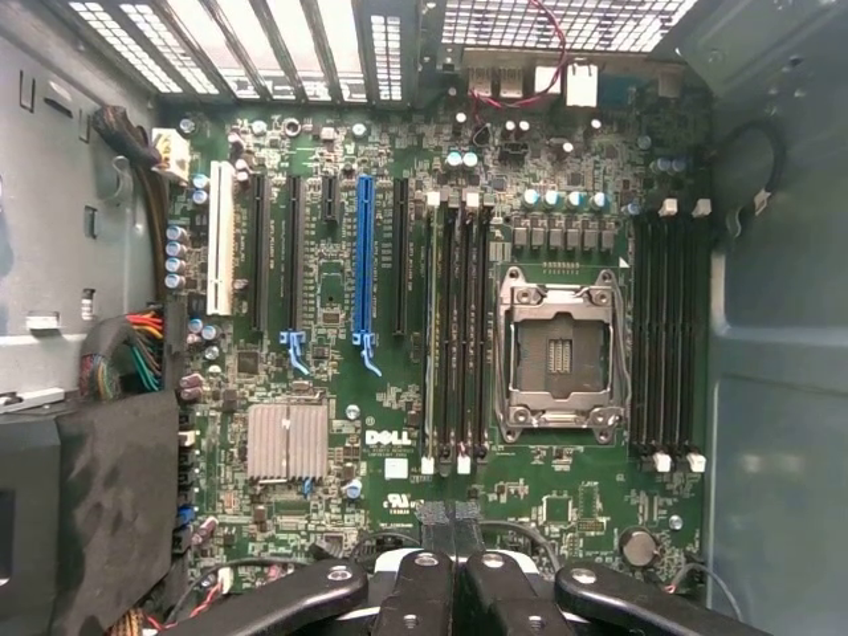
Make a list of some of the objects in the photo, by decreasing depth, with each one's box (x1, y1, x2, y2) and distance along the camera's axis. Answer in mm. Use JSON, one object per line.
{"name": "green motherboard", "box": [171, 85, 710, 580], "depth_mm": 308}
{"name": "silver heatsink", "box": [248, 403, 329, 481], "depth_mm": 299}
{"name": "multicolored wire bundle", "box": [80, 309, 163, 401], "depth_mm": 272}

